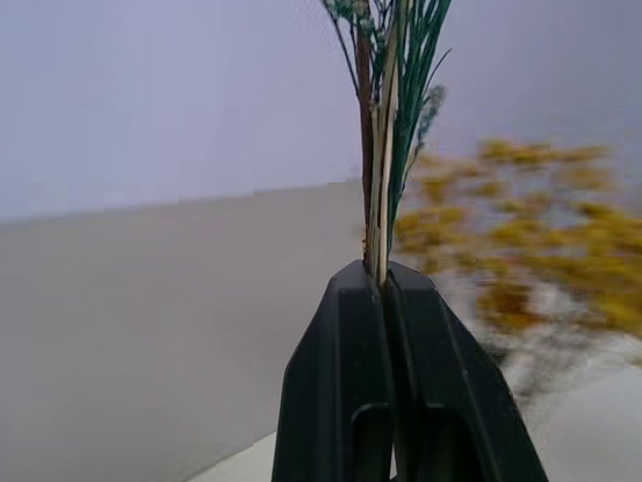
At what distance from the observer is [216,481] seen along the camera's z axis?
13.43 inches

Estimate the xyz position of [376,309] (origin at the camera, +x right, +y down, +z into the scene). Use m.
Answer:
(0.009, 0.011, 0.075)

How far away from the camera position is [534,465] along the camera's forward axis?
0.195 feet

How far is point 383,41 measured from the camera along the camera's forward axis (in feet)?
0.288

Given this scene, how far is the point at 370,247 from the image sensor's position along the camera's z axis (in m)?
0.092

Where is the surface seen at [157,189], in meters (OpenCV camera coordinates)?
(-0.213, -0.067, 0.597)

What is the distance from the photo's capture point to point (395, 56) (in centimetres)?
8.9

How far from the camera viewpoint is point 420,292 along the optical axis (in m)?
0.080

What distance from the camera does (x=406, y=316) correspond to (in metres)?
0.074

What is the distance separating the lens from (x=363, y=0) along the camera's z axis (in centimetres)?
8.8

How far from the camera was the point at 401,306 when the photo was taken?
76 mm
